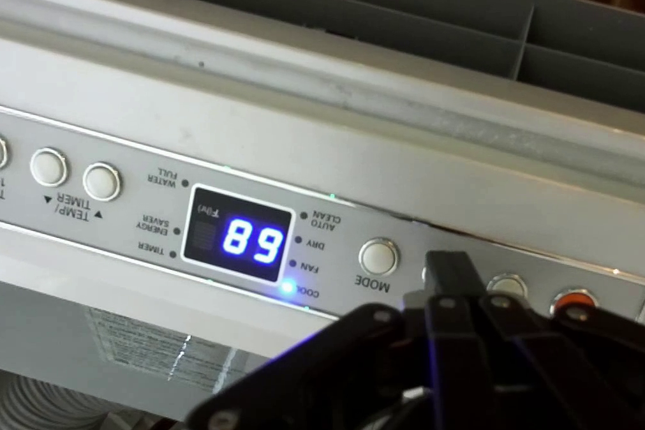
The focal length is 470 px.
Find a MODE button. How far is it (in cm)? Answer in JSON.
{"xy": [378, 256], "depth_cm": 18.2}
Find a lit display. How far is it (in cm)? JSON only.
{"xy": [239, 235], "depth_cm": 18.7}
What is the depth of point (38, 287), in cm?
20.1
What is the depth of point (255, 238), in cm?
18.7
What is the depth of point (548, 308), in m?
0.182
